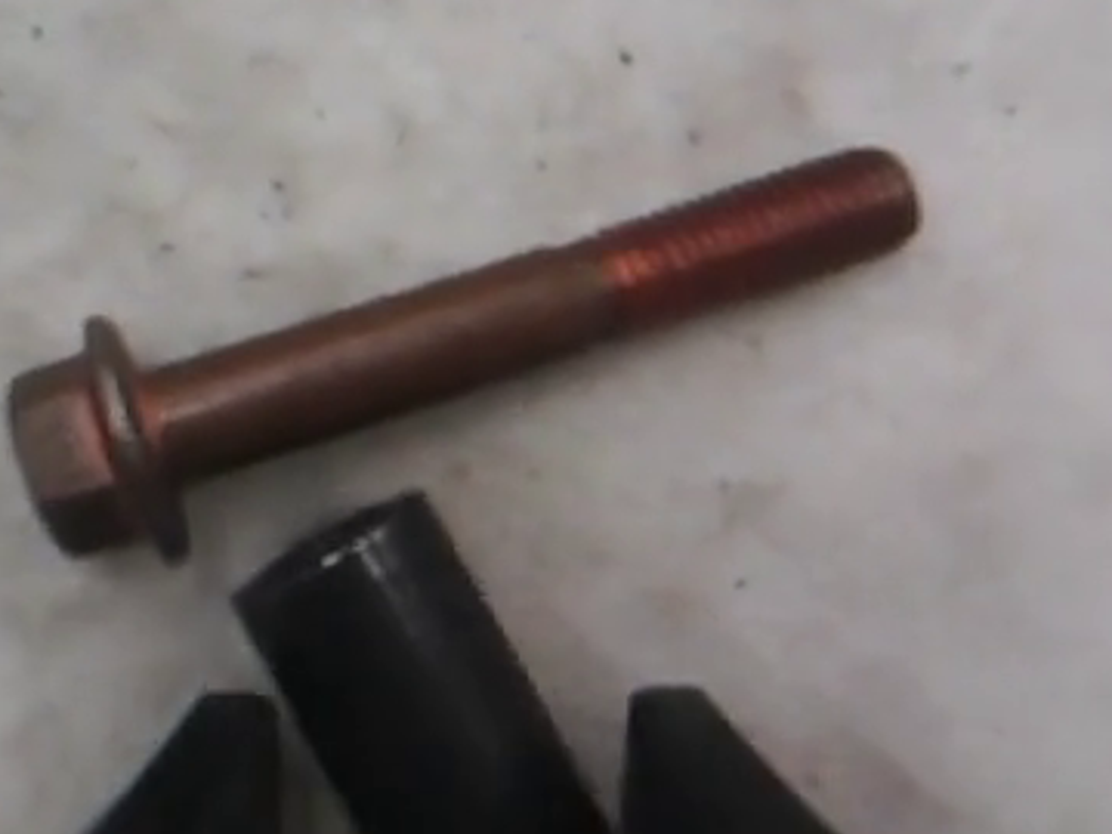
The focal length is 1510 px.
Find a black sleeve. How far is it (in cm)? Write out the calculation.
Position in the image: (424, 776)
Edges: (335, 790), (533, 682)
Apparent span = sqrt((533 - 335)**2 + (790 - 682)**2) = 226 px
Actual span ~ 1.7 cm
Depth = focal length * actual span / apparent span = 1510 * 1.7 / 226 = 11.4 cm
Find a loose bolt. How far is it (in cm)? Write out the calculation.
Position in the image: (458, 341)
Edges: (21, 460), (784, 292)
Apparent span = sqrt((784 - 21)**2 + (460 - 292)**2) = 781 px
Actual span ~ 6.2 cm
Depth = focal length * actual span / apparent span = 1510 * 6.2 / 781 = 12.0 cm
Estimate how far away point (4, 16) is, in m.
0.124
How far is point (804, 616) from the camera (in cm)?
13.0
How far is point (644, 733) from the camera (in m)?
0.108
